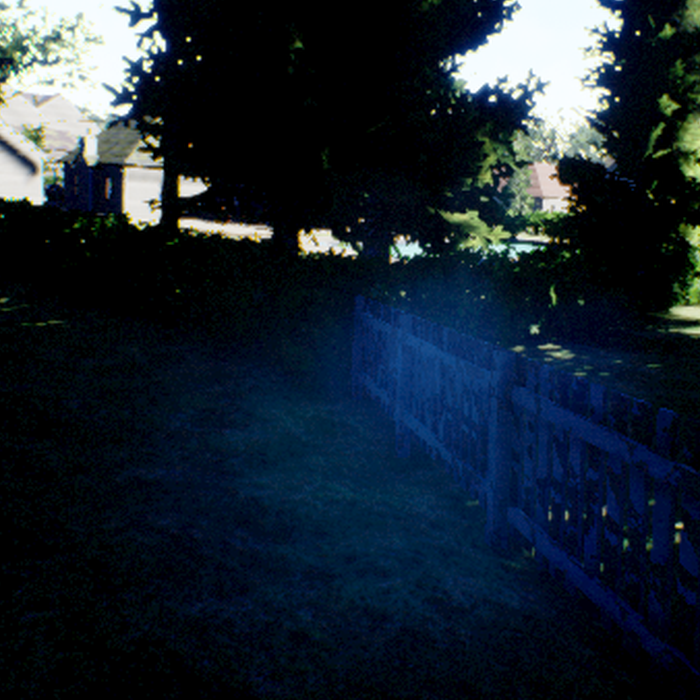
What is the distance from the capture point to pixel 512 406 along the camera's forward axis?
4542 millimetres

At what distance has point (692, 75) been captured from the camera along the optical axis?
1928cm

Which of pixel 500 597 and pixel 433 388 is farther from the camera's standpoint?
pixel 433 388

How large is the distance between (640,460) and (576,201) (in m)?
22.4

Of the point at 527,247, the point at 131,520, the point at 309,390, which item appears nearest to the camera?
the point at 131,520

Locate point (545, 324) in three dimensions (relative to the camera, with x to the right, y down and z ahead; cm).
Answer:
(396, -50, 1292)

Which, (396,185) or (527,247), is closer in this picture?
(396,185)

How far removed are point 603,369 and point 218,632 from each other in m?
9.61

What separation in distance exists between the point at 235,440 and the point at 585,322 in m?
9.39

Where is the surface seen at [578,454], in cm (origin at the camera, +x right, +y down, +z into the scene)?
(129, 59, 363)

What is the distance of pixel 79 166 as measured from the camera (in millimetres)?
48907

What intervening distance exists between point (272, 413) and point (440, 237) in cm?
1221

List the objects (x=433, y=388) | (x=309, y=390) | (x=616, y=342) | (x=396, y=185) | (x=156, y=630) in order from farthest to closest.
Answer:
1. (x=396, y=185)
2. (x=616, y=342)
3. (x=309, y=390)
4. (x=433, y=388)
5. (x=156, y=630)

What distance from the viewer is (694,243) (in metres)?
18.9

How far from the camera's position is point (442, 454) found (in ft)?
19.2

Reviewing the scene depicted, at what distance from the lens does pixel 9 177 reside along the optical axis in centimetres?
4103

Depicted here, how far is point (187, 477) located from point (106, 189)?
1771 inches

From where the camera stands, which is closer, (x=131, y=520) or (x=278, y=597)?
(x=278, y=597)

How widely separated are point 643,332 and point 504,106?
880 cm

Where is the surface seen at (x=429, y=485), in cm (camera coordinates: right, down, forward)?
(80, 129, 653)

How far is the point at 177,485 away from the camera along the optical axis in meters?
6.28

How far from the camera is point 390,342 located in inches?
308

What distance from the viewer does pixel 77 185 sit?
168 feet
